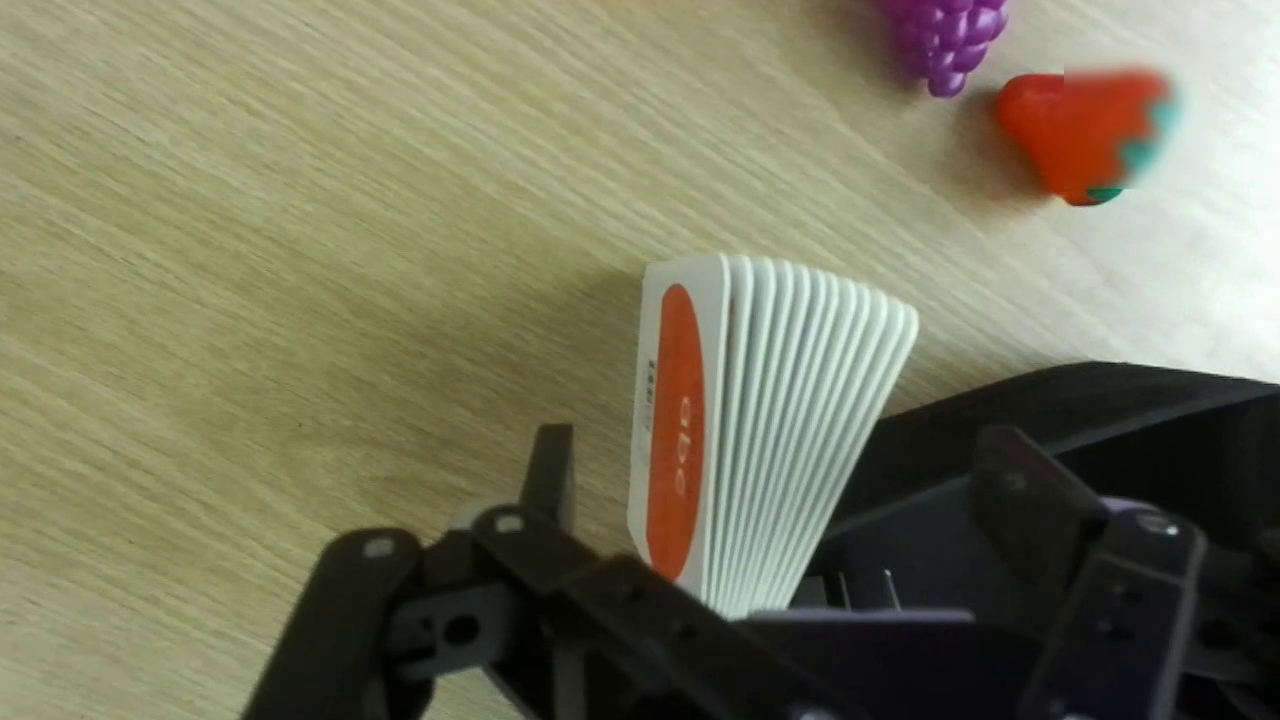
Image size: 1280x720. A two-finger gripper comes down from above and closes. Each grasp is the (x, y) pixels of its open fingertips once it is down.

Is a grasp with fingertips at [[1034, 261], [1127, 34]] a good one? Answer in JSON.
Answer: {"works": true}

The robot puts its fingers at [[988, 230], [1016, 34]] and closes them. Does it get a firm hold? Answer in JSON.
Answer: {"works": false, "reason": "slips"}

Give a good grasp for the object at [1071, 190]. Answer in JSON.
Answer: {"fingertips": [[1048, 239], [1081, 48]]}

